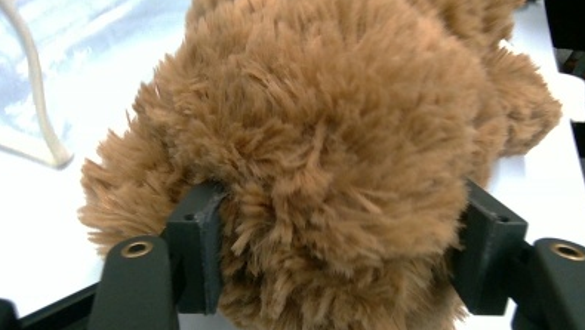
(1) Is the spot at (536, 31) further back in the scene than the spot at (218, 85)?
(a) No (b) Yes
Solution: b
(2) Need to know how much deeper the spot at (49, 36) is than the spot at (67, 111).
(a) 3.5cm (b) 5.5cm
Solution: b
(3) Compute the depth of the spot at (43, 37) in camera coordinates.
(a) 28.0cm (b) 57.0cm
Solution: a
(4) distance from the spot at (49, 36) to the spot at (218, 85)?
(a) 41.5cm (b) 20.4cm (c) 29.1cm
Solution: c
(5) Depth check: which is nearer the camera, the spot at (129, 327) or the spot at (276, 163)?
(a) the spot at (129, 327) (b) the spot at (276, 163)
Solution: a
